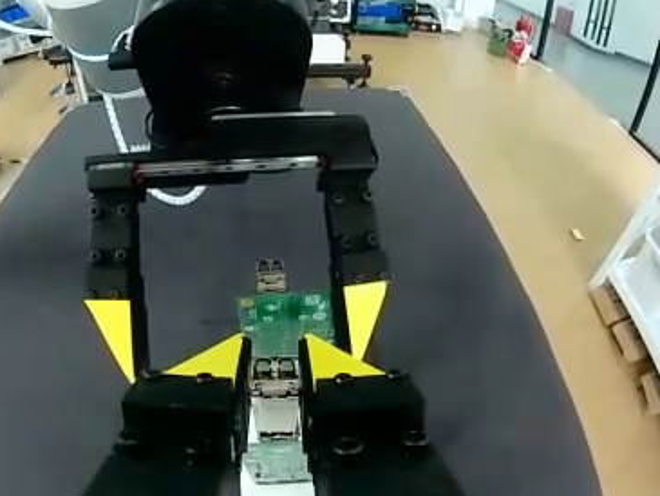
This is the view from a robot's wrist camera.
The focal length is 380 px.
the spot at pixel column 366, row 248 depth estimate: 16 centimetres.
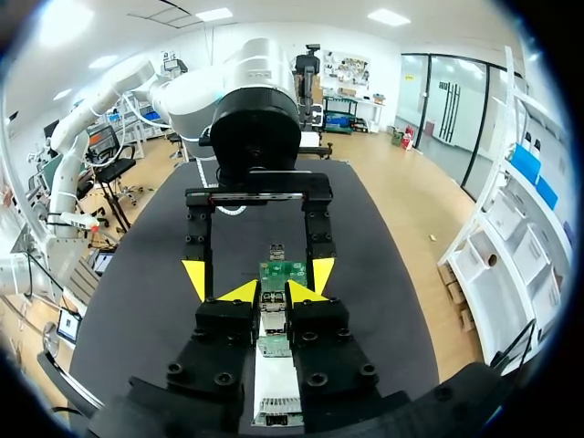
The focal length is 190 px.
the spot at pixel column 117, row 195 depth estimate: 174 centimetres.
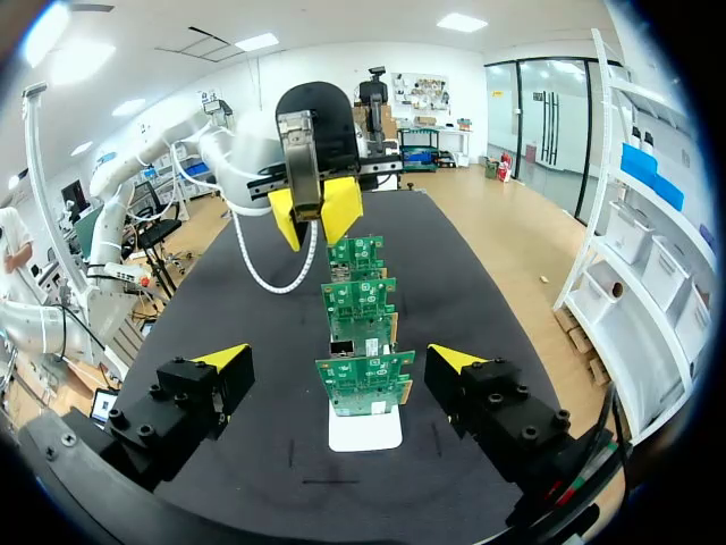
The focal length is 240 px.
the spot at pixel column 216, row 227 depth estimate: 269 centimetres.
